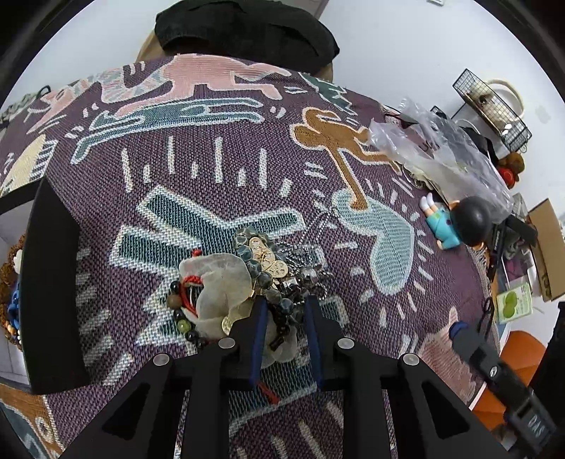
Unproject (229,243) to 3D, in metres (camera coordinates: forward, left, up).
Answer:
(0.147, 0.038, 0.002)

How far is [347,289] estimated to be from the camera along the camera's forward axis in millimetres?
162

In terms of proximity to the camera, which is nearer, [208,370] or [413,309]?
[208,370]

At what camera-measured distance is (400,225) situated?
0.721 ft

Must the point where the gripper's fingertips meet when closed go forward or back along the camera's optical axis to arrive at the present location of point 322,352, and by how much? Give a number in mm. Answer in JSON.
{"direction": "back", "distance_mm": 55}

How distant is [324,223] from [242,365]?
136 mm

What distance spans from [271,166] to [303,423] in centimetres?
20.9

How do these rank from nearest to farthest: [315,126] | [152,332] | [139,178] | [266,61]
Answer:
[152,332] < [139,178] < [315,126] < [266,61]

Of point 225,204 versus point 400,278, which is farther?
point 400,278

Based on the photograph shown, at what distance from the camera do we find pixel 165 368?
61mm

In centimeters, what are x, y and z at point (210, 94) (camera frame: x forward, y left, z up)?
(22.3, 9.8, 19.9)

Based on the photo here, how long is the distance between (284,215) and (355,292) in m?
0.08

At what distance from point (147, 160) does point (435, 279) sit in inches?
12.50

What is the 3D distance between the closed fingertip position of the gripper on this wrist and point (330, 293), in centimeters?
4.3

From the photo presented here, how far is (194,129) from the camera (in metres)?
0.18

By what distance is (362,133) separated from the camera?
290 mm

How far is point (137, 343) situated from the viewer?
9.8 centimetres

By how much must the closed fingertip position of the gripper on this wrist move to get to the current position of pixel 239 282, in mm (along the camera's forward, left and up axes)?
(-9, 25, 14)

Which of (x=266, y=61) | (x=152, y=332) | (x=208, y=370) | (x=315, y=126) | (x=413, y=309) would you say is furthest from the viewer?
(x=266, y=61)

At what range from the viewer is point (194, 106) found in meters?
0.20

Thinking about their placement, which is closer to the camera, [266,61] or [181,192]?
[181,192]

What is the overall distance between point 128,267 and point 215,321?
0.07 metres

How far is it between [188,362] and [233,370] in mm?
19

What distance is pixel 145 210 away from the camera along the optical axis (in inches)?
5.32

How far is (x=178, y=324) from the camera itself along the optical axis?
0.11 metres

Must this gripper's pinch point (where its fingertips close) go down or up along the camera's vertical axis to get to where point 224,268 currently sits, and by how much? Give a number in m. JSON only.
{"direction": "up", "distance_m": 0.021}

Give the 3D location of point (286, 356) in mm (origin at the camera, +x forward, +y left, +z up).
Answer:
(123, -1, -69)
